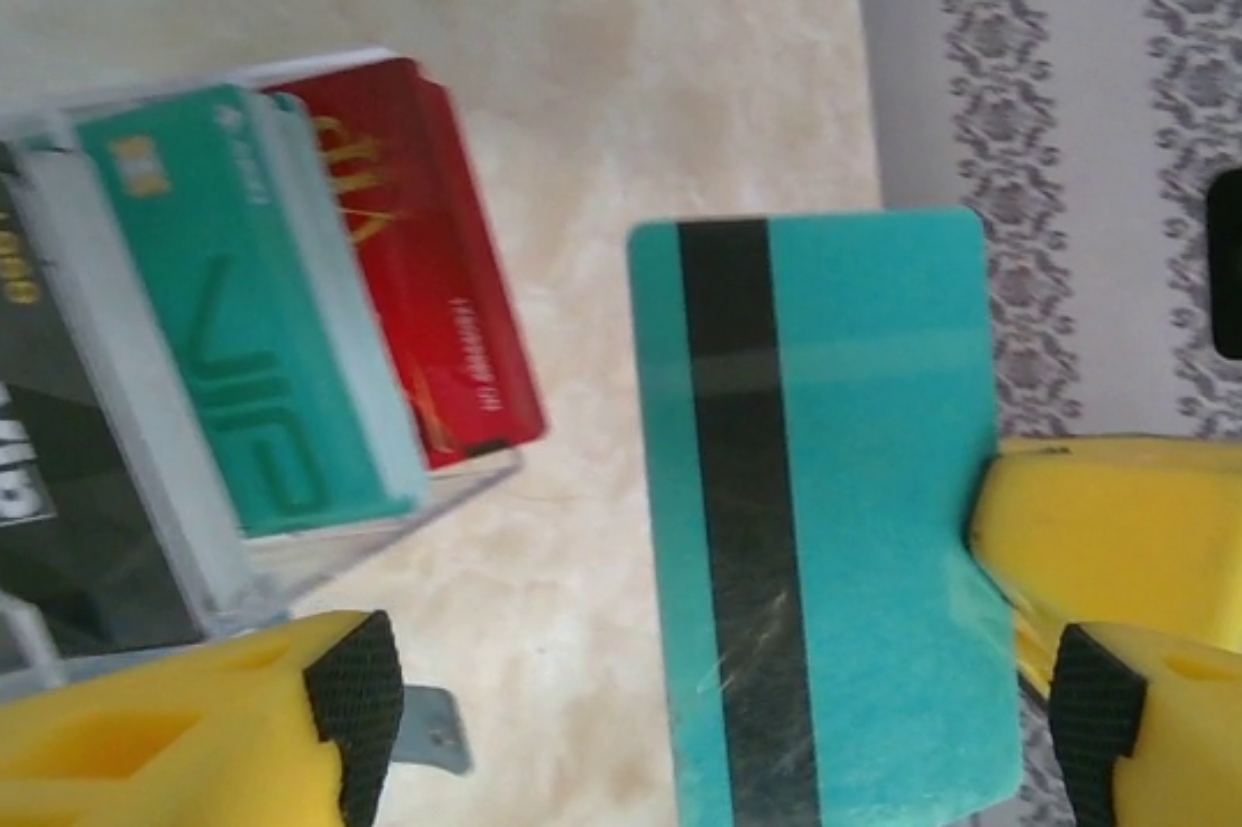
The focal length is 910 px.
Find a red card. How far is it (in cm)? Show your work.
Pixel: (437, 264)
Edges: (350, 71), (508, 445)
Size in pixels = sqrt((508 - 350)^2 + (445 - 71)^2) = 406 px
True size: about 8.9 cm
Depth = focal length * true size / size in pixels = 910 * 8.9 / 406 = 19.9 cm
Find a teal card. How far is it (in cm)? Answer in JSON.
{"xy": [873, 534], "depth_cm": 12.1}
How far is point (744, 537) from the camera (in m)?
0.114
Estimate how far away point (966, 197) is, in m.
0.673
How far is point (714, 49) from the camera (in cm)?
44.7
